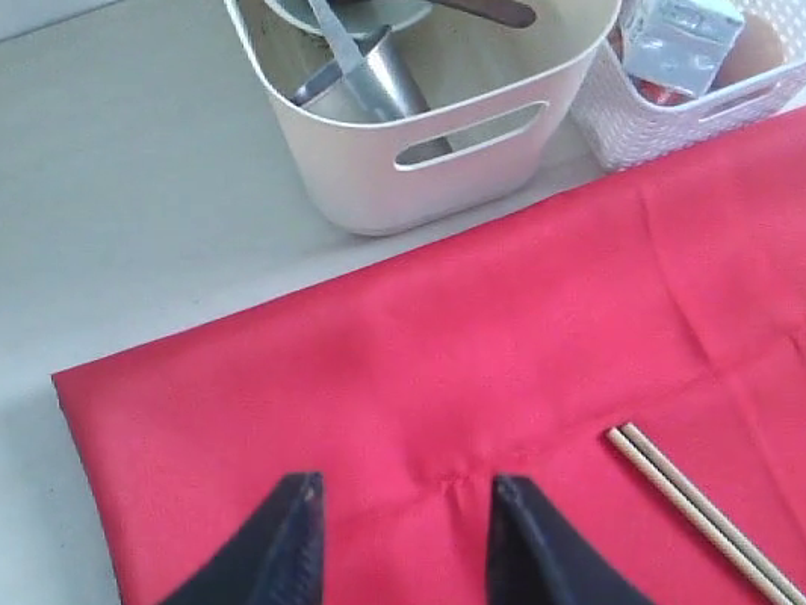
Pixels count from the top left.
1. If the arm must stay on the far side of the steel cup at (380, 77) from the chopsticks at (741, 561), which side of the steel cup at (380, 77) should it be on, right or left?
left
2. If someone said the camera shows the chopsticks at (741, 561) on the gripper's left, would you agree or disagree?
disagree
